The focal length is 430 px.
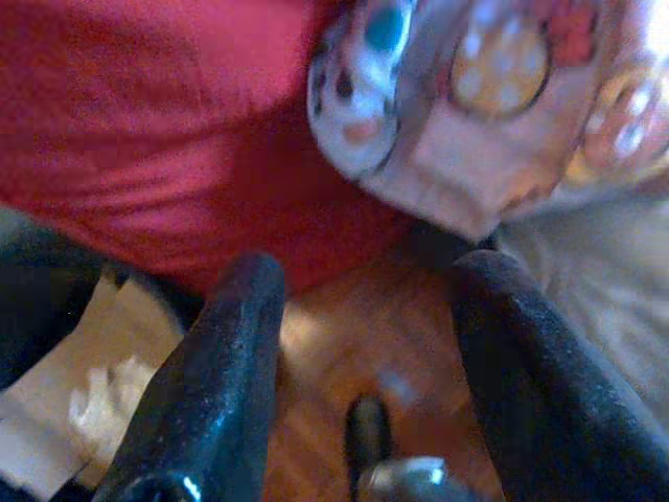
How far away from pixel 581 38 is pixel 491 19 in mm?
56

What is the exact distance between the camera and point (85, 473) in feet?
1.669

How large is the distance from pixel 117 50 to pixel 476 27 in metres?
0.216

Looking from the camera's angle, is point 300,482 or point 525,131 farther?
point 300,482

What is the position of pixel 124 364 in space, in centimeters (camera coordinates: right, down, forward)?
(-27.4, 15.0, 55.8)

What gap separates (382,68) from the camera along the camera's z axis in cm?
27.6

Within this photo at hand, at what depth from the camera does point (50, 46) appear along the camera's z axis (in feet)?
0.502

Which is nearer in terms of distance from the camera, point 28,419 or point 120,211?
point 120,211

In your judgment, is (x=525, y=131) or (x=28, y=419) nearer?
(x=525, y=131)

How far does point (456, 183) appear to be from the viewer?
0.311m

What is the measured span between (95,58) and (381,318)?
57.5cm

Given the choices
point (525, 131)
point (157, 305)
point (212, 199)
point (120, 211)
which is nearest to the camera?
point (525, 131)

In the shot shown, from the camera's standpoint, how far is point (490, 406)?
7.9 cm

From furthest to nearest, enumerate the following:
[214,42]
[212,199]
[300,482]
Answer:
[300,482]
[212,199]
[214,42]

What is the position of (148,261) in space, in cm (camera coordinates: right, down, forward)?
(-18.3, 1.1, 42.2)

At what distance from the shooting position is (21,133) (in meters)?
0.190

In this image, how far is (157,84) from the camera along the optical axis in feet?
0.668

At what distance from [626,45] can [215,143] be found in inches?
9.87

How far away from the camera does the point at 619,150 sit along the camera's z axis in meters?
0.225

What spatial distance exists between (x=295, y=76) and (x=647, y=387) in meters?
0.392

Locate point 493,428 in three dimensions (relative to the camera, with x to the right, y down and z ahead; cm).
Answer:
(3.0, 3.3, 7.8)

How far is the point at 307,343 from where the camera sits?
67.7cm

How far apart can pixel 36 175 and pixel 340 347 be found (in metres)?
0.516
